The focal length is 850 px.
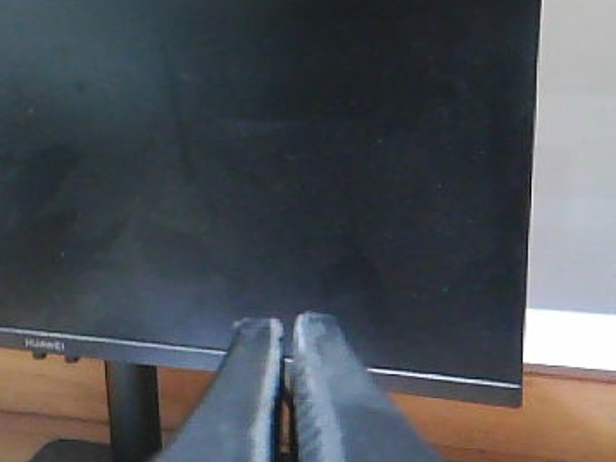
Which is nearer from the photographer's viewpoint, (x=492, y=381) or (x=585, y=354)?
(x=492, y=381)

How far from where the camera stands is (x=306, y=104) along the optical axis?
0.42 meters

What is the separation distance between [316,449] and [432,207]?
0.34 m

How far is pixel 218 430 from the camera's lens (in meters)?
0.09

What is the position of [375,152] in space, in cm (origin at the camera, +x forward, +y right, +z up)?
(42.4, 3.4, 3.9)

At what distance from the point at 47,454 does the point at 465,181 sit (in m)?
0.43

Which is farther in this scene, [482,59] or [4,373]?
[4,373]

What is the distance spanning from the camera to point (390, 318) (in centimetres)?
44.7

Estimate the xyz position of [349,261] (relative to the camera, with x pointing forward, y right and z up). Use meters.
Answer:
(0.444, 0.022, -0.015)

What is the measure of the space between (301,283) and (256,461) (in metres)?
0.37

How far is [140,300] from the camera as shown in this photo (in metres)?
0.48

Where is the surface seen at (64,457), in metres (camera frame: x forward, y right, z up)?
(0.669, -0.187, -0.174)

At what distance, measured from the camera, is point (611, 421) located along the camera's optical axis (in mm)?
630

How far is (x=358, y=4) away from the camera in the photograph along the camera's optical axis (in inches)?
15.95

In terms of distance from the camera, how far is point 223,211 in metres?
0.45

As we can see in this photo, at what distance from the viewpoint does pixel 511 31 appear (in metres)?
0.39

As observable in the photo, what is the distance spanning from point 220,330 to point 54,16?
0.19 meters

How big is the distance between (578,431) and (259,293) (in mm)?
305

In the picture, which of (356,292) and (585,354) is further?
(585,354)

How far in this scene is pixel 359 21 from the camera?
0.41 meters

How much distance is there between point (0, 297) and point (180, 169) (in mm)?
142
